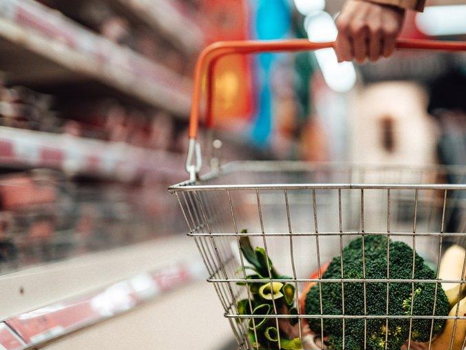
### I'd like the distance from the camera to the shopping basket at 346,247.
29.2 inches

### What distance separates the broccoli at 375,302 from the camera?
27.0 inches

